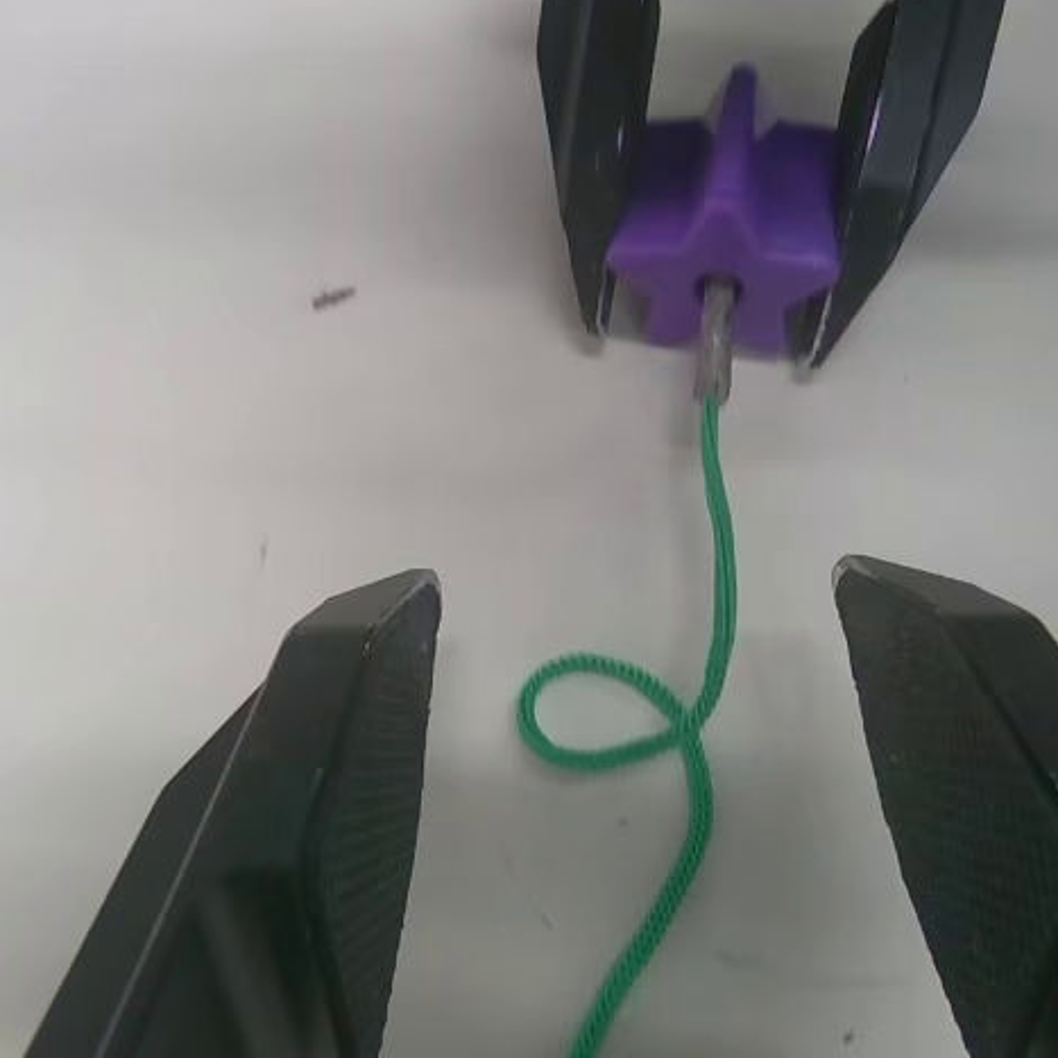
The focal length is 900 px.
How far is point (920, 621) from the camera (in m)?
0.078
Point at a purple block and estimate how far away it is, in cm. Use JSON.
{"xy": [732, 202], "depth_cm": 11.6}
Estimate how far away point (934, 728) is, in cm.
7.5
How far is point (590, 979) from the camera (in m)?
0.099
